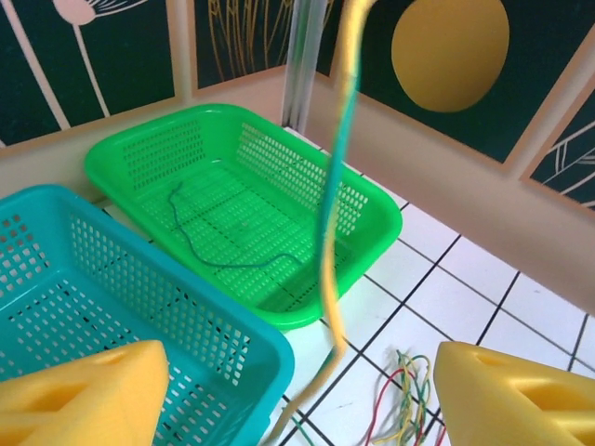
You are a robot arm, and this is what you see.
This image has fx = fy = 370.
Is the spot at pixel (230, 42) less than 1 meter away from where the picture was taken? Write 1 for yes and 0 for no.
1

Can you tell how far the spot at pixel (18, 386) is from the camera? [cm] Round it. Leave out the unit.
7

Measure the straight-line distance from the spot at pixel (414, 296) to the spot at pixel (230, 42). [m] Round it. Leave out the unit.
0.48

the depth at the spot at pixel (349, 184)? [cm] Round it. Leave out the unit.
51

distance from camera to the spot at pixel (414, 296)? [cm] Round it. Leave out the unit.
50

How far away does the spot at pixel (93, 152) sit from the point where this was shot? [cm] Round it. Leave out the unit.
47

